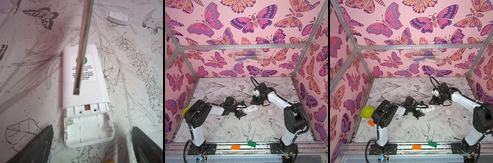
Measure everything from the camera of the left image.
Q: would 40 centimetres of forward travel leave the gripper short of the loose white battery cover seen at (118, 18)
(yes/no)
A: no
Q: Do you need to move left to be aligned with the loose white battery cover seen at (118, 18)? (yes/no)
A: no
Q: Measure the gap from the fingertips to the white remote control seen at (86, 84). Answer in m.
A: approx 0.049 metres
